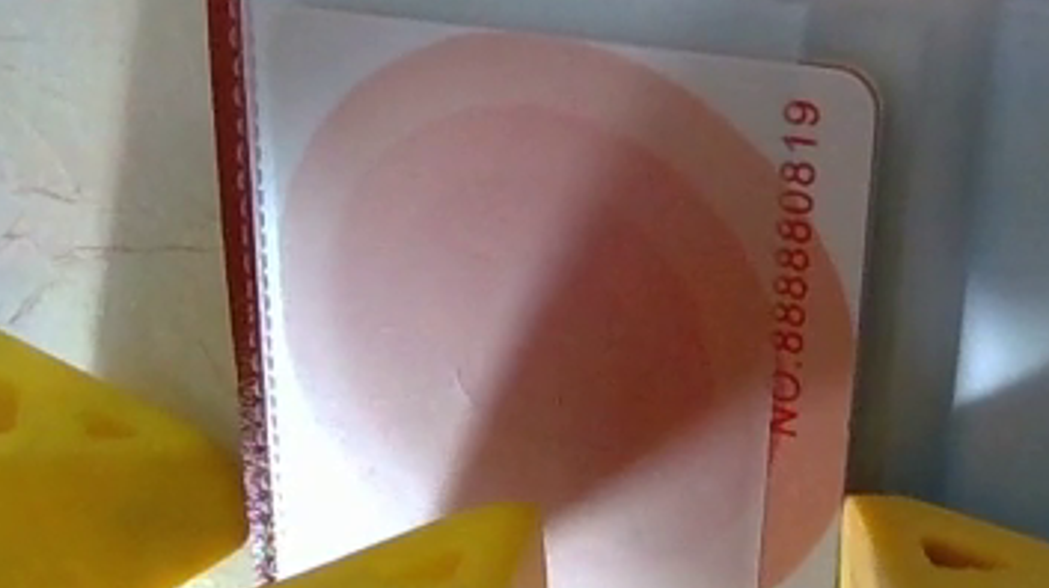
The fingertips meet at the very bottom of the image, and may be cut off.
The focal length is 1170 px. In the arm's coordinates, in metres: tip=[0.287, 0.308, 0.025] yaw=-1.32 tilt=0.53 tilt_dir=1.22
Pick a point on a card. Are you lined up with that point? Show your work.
Card: pixel (560, 262)
Going straight down, the gripper lands at: (718, 532)
Gap right in the picture ≈ -0.014 m
Gap up in the picture ≈ 0.022 m
Picture right, in the arm's axes = (cos(yaw), sin(yaw)) = (cos(-1.32), sin(-1.32)) = (0.248, -0.969)
Picture up, in the arm's axes = (-sin(yaw), cos(yaw)) = (0.969, 0.248)
Move = gap right × picture right + gap up × picture up = -0.014 × (0.248, -0.969) + 0.022 × (0.969, 0.248) = (0.018, 0.019) m
New position = tip + move = (0.287, 0.308) + (0.018, 0.019) = (0.305, 0.327) m
Distance to move = √(0.018² + 0.019²) = 0.026 m
Lined up (within 0.02 m)? 0.026 ≥ 0.02, so no
